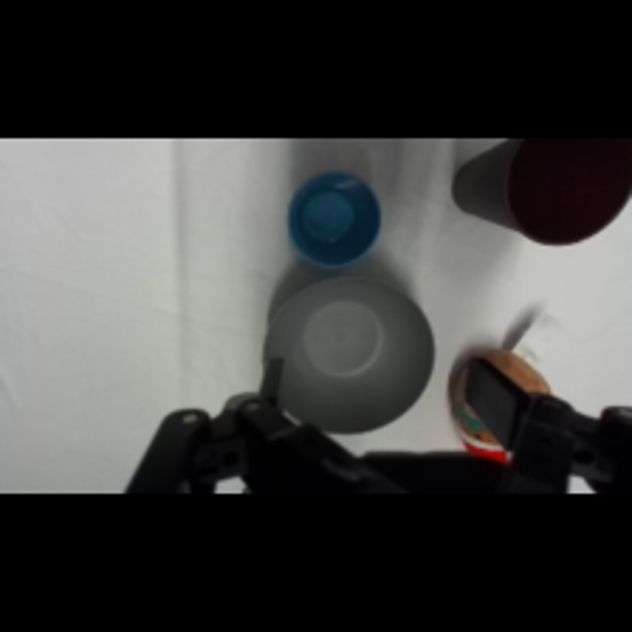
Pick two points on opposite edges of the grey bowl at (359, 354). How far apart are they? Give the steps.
Actual size ≈ 16.8 cm
Edge pixels: (349, 280), (349, 433)
Apparent size = 433 − 280 = 153 px
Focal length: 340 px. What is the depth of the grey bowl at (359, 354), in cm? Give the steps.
Distance = focal length × actual size ÷ apparent size = 340 × 16.8 ÷ 153 = 37.3 cm
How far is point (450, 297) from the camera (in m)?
0.395
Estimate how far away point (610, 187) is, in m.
0.249
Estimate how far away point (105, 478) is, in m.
0.468
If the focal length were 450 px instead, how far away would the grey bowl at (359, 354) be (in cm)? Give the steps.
Distance = focal length × actual size ÷ apparent size = 450 × 16.8 ÷ 153 = 49.4 cm
